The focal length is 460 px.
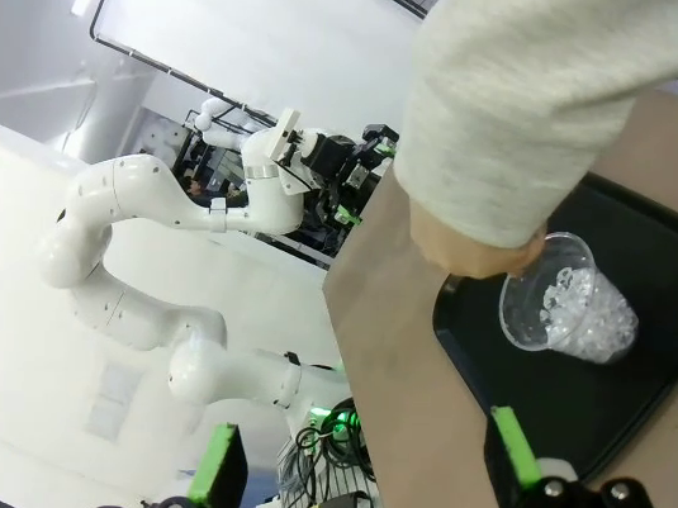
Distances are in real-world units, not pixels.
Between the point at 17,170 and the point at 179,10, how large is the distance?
138.2 cm

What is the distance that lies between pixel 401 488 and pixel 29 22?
2.964m

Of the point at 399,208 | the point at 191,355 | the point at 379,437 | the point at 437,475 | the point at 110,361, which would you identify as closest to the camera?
the point at 437,475

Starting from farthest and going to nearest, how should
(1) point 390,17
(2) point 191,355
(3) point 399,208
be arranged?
(1) point 390,17, (3) point 399,208, (2) point 191,355

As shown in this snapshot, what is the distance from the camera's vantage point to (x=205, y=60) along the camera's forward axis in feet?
7.116

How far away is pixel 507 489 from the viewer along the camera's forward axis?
105mm

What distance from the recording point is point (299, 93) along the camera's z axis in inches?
90.81

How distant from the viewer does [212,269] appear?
4.145 ft

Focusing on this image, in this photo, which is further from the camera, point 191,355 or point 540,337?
point 191,355

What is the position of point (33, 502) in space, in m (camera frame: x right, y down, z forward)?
(-1.102, 0.882, 1.233)

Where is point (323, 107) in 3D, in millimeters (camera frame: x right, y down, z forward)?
(-75, -775, 2353)

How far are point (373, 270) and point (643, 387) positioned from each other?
70.2 cm

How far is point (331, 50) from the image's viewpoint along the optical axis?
87.00 inches

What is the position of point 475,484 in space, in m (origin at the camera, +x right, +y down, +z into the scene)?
(0.151, 0.247, 0.443)

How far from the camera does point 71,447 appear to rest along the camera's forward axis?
134.7cm

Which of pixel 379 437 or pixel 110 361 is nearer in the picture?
pixel 379 437

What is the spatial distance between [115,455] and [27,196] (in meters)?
0.936

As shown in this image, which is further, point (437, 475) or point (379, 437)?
point (379, 437)

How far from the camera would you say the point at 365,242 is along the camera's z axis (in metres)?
1.082

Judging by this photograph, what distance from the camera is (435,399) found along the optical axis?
0.591m

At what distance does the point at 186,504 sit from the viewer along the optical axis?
94mm

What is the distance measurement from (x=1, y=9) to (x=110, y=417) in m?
2.202

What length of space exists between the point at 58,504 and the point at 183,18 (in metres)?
2.257
